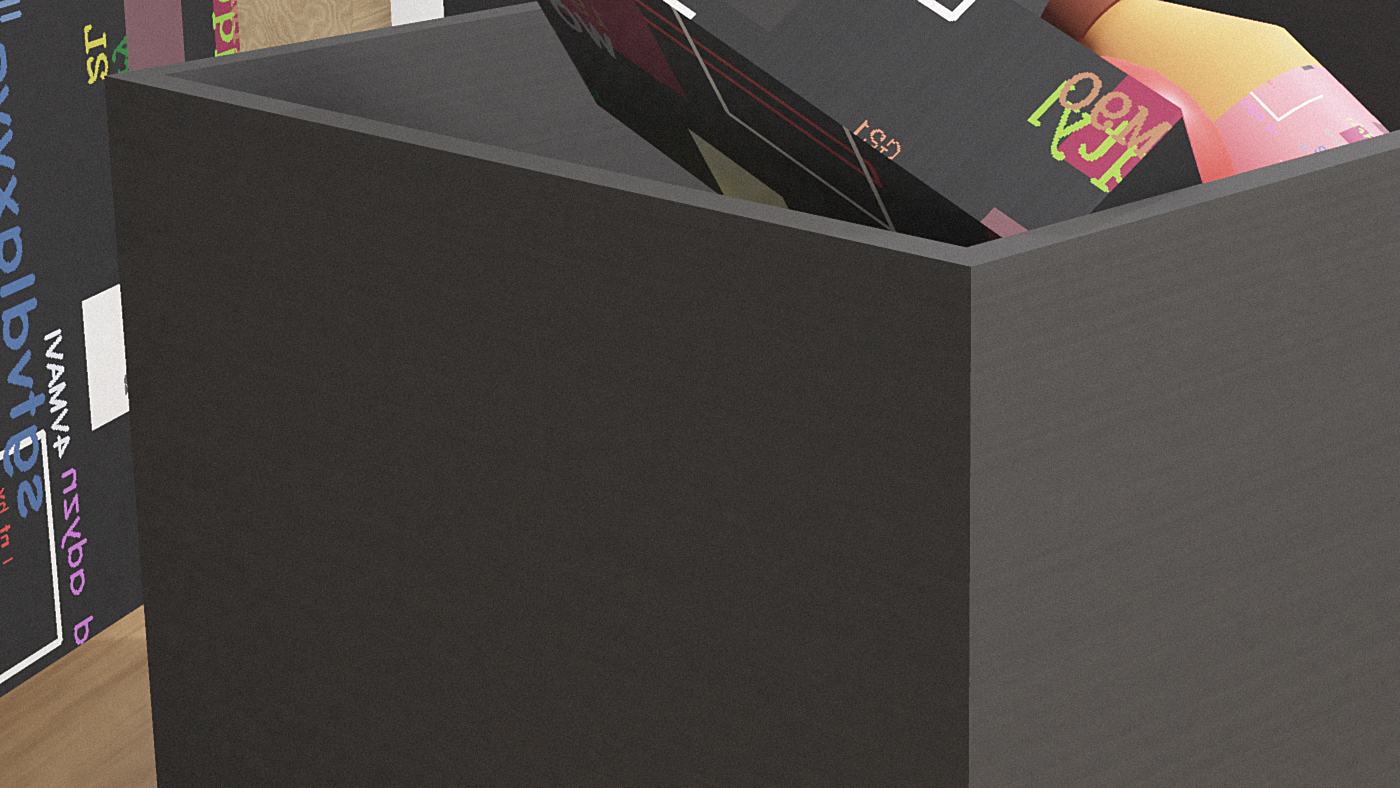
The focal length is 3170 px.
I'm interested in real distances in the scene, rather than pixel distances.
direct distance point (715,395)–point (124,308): 19.7 cm
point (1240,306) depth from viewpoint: 58.9 cm
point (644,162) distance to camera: 82.3 cm
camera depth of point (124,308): 72.8 cm
